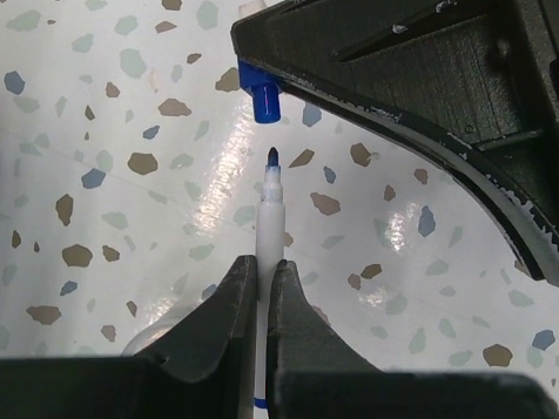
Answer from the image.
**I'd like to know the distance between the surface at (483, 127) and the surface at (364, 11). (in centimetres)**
4.8

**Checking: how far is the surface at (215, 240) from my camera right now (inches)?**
11.5

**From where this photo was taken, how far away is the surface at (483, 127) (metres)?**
0.118

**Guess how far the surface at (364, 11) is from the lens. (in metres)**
0.131

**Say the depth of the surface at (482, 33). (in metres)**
0.119

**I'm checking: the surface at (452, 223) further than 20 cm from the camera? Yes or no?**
Yes

